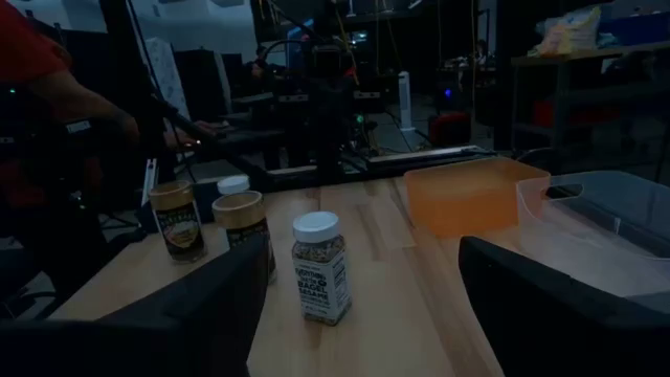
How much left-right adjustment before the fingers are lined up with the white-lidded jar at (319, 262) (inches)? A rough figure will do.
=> 1 inch to the left
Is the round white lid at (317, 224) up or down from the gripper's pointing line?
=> down
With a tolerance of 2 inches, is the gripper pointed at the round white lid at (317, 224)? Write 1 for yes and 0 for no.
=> 0
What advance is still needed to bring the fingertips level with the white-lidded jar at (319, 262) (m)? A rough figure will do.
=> approx. 0.18 meters
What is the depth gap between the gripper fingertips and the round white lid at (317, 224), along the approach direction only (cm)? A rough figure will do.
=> approx. 20 centimeters
